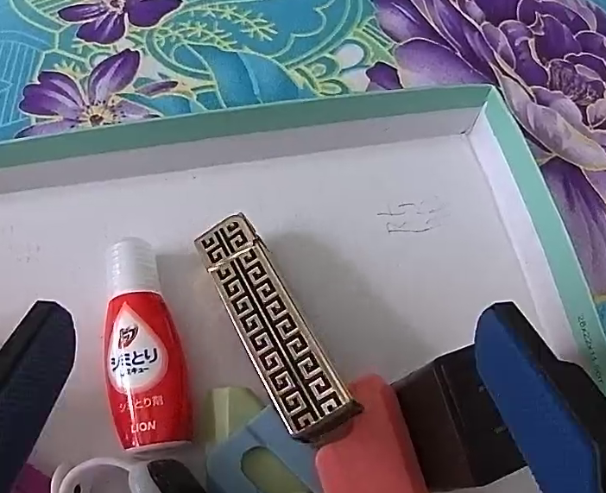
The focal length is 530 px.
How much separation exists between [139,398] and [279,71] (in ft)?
0.527

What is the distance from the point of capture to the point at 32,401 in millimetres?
87

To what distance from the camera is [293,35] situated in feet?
0.816

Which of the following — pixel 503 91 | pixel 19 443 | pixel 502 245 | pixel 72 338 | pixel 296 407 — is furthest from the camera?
pixel 503 91

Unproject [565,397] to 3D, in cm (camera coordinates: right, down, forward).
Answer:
(4.4, 2.7, 7.9)

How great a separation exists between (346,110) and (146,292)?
0.104m

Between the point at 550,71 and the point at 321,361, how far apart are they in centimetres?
20.3

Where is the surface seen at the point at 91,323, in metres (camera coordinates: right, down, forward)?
(-0.078, 0.031, 0.186)

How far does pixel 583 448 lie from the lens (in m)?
0.069

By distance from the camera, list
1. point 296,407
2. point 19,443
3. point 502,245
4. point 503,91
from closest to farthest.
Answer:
1. point 19,443
2. point 296,407
3. point 502,245
4. point 503,91

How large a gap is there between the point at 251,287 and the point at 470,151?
12.1 cm

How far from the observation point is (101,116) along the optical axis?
0.740ft

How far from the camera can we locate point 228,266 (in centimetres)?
17.8

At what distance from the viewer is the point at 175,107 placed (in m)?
0.230

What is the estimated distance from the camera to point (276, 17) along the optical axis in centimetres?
25.2

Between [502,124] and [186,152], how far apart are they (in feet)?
0.431

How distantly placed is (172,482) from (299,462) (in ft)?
0.128

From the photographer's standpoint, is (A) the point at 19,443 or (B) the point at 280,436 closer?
(A) the point at 19,443

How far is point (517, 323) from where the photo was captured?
0.332ft

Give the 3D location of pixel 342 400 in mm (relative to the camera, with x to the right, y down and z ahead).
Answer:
(11, 44, 145)

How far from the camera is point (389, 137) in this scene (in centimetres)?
22.2

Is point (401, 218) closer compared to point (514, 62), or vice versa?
point (401, 218)

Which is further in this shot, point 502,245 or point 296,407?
point 502,245
